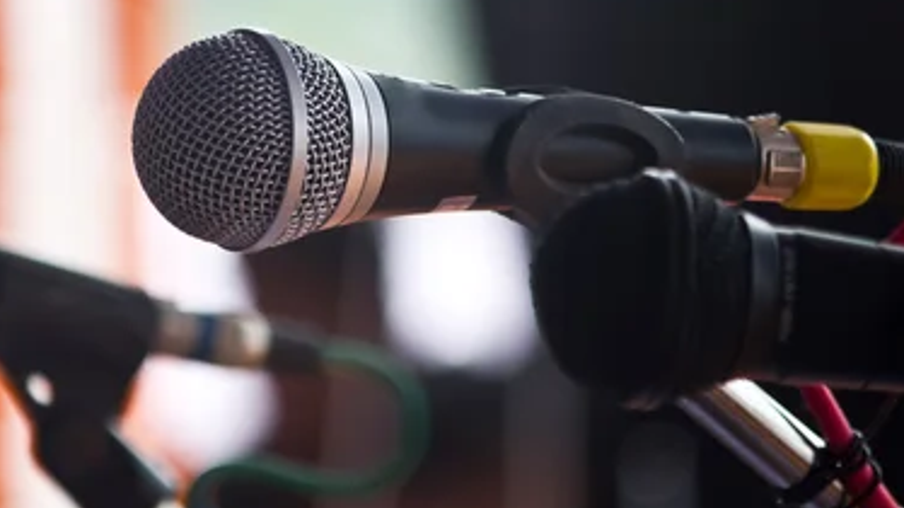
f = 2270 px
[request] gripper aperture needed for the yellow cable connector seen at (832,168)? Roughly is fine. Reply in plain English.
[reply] Looks like 0.02 metres.
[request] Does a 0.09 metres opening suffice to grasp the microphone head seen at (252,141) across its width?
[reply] Yep.
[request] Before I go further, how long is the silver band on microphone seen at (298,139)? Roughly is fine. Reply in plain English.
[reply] It's about 0.04 metres long.
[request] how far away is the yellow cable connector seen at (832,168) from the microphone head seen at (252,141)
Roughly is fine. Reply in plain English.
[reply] About 0.15 metres apart.
